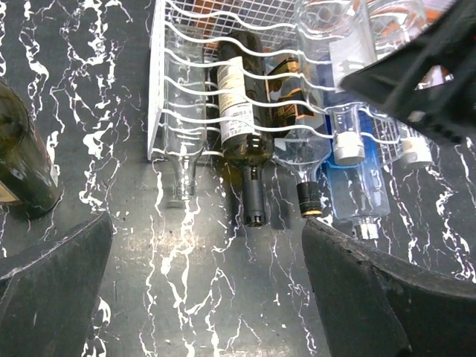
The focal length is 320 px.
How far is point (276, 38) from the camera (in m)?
0.48
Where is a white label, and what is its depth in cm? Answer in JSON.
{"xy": [350, 56], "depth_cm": 37.6}
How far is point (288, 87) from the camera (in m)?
0.47
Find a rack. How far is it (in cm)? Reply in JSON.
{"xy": [219, 16], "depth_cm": 45.3}
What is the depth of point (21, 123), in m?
0.25
